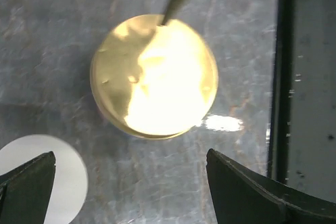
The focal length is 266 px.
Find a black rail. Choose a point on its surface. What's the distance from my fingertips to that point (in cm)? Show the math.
Where the fingertips would meet: pixel (130, 158), depth: about 14.9 cm
Black rail: pixel (283, 63), depth: about 26.9 cm
Ahead = object depth - fingertip depth = 26.9 - 14.9 = 12.0 cm
Right of the fingertips: about 15.5 cm
Down from the fingertips: about -8.1 cm
Distance = sqrt(ahead^2 + right^2 + down^2) = sqrt(12.0^2 + 15.5^2 + (-8.1)^2) = 21.2 cm
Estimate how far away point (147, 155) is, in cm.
23.2
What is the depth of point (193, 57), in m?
0.174
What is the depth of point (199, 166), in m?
0.238
